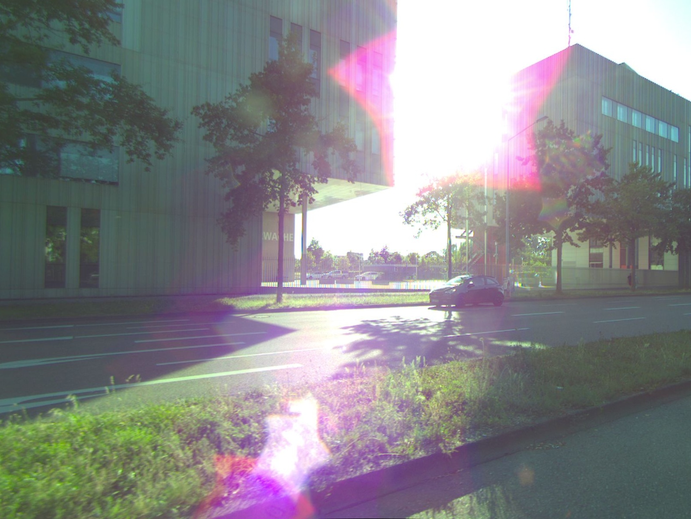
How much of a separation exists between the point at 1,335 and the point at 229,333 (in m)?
4.79

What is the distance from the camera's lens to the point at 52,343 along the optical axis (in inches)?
347

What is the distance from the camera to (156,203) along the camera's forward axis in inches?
898

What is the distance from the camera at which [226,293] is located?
22767 millimetres

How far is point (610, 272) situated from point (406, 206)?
3239cm

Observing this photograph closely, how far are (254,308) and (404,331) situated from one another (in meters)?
8.57

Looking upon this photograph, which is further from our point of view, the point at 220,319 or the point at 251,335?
the point at 220,319

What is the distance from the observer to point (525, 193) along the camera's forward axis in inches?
1023

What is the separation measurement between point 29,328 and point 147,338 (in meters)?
4.22

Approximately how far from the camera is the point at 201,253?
23781 mm

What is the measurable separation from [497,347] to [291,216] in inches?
1558

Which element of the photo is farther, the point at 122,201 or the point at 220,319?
the point at 122,201

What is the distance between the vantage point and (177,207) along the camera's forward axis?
23.2 m

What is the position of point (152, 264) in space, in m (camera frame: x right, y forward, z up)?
(-9.92, 22.65, -0.24)

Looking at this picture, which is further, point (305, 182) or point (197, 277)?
point (197, 277)

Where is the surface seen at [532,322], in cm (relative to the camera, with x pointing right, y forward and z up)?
(513, 1131, -165)

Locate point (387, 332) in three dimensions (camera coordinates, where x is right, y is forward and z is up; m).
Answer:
(0.95, 9.53, -1.58)

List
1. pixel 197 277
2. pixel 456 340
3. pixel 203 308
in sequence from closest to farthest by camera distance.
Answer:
pixel 456 340
pixel 203 308
pixel 197 277

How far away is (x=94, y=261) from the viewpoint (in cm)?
2148

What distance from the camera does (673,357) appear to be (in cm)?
565

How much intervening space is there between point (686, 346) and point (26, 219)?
24278 mm

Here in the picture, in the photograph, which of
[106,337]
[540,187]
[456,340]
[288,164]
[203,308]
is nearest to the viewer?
[456,340]

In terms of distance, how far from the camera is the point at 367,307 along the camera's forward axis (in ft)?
56.0
